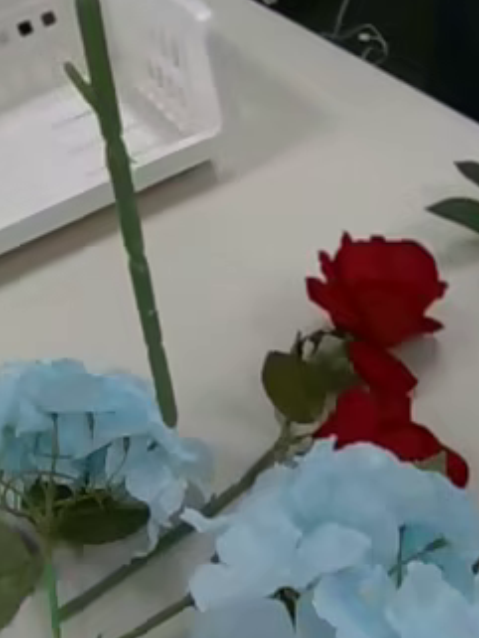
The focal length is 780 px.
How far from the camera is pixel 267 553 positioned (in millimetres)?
267

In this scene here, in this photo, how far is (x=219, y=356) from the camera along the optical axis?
0.539 meters

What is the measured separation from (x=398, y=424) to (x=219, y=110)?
0.375 meters

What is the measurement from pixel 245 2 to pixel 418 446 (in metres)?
0.712

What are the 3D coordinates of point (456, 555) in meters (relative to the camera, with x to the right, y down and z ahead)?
(0.079, 0.086, 0.276)

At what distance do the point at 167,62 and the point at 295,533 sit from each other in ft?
1.837

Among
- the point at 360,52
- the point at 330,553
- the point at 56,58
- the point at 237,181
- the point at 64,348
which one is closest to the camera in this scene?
the point at 330,553

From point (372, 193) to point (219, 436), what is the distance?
0.259 meters

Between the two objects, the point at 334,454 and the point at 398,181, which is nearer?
the point at 334,454

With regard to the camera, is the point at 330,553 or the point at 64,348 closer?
the point at 330,553

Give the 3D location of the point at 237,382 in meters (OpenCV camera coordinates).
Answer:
(-0.001, 0.043, 0.517)

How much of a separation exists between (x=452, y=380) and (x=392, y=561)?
0.241m

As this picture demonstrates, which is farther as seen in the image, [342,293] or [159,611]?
[342,293]

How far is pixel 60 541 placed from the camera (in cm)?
44.6

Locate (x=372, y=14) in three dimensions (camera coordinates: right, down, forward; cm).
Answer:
(41.0, -92.6, 257.4)

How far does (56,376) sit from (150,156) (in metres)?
0.299

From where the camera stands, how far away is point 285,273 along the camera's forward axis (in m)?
0.590

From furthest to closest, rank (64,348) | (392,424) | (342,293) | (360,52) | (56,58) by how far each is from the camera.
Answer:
(360,52) > (56,58) > (64,348) > (342,293) > (392,424)

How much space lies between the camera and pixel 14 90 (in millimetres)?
838

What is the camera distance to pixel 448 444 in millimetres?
451

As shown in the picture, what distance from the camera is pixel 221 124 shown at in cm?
67.9

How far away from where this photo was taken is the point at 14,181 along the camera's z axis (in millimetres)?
741

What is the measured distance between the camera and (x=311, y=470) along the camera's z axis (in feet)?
0.948
